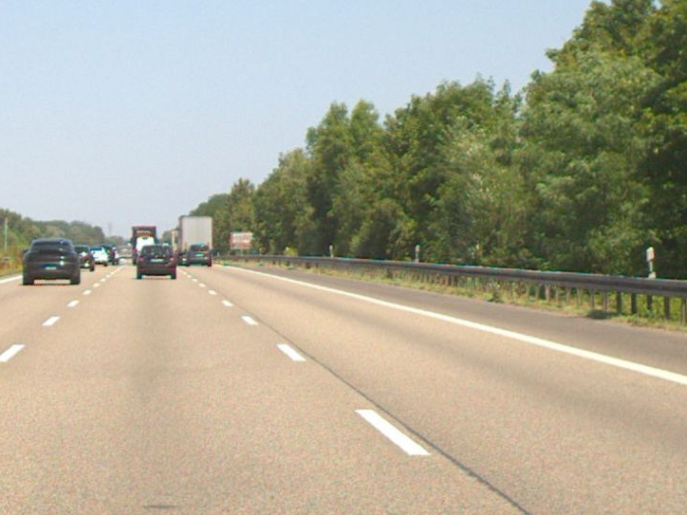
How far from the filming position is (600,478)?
20.5 metres

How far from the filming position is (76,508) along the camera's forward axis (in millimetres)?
18159

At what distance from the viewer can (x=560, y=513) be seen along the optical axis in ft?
59.3

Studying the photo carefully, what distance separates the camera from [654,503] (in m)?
18.7

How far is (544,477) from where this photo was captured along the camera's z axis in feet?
68.0

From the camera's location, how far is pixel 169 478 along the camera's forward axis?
20.3m

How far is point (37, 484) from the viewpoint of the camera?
20.0 metres

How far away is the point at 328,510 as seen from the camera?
18197 mm

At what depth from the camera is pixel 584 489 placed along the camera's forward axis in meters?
19.8

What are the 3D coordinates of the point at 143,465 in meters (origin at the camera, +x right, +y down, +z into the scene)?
(-1.31, 1.36, 21.31)
